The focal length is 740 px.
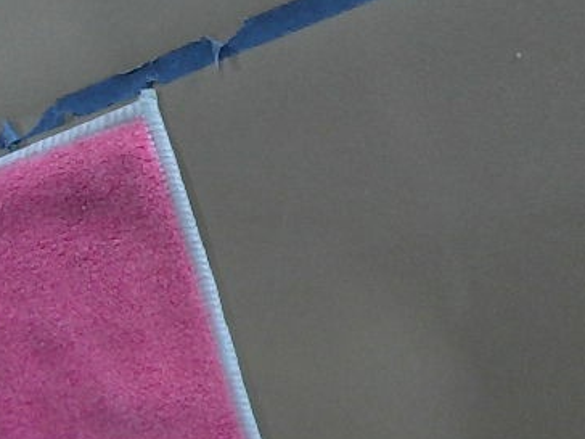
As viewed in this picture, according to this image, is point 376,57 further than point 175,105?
No

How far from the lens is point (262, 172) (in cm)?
25.4

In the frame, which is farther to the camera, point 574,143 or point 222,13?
point 222,13

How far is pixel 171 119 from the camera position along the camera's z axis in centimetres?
26.4

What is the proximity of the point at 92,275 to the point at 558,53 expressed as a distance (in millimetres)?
179

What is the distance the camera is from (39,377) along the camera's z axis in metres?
0.292

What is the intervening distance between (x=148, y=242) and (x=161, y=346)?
3.8cm

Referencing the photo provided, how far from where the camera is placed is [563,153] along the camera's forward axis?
220 mm

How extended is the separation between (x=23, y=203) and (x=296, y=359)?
0.119m

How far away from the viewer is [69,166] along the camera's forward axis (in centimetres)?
27.5

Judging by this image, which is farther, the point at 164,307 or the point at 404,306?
the point at 164,307

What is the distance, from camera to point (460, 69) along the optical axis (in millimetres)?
228

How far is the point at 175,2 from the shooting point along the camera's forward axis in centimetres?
25.8

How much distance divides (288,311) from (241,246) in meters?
0.027

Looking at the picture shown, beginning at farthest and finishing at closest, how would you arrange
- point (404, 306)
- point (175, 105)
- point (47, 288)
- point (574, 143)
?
point (47, 288)
point (175, 105)
point (404, 306)
point (574, 143)

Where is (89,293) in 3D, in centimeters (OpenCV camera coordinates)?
(-7.5, 2.7, 28.0)

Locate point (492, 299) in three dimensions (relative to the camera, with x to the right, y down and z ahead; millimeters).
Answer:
(62, 25, 232)

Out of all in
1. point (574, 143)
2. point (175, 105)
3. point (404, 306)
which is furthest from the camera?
point (175, 105)

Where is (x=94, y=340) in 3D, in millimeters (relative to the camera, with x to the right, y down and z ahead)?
(-73, 44, 281)

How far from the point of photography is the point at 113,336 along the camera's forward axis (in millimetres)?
278

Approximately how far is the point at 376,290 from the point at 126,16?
132 millimetres

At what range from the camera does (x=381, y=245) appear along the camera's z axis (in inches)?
9.55

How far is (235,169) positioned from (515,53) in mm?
100
